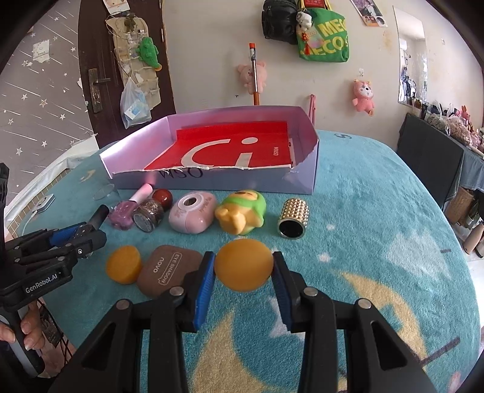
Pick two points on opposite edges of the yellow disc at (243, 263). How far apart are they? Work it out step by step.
Physical size ≈ 3.5 cm
Opposite edges: (239, 292), (248, 238)
Size in the image = √((248 - 239)² + (292 - 238)²) = 55 px
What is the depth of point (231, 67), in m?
1.006
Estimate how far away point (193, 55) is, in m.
0.973
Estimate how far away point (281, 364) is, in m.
0.081
